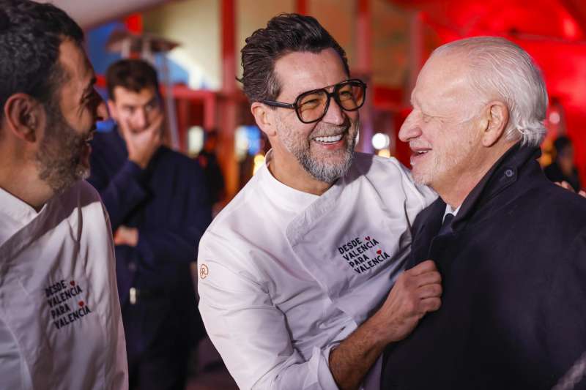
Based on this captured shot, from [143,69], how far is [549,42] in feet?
44.9

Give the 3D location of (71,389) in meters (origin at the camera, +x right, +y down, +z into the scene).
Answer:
(-0.52, 0.46, 1.48)

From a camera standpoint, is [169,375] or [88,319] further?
[169,375]

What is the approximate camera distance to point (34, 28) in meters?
1.39

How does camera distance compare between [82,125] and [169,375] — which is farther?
[169,375]

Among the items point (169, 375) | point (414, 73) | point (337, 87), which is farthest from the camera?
point (414, 73)

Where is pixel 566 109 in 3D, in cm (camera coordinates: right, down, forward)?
(629, -197, 1433)

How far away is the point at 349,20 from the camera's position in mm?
16703

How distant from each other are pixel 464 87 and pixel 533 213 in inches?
14.7

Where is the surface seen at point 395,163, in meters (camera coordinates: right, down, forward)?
(0.37, -0.11, 2.23)

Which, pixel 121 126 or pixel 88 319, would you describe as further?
pixel 121 126

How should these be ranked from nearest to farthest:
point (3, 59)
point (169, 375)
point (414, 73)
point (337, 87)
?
point (3, 59) < point (337, 87) < point (169, 375) < point (414, 73)

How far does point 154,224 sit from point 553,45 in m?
13.9

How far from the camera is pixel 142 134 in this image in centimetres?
283

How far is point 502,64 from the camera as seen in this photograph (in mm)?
1600

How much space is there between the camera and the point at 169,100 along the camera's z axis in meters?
10.0

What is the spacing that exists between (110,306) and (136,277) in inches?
45.5

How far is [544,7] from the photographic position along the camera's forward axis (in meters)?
14.8

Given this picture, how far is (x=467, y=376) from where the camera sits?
155cm

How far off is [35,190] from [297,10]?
1444 centimetres

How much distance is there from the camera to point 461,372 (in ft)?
5.13

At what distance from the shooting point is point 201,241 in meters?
1.95

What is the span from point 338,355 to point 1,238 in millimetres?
920
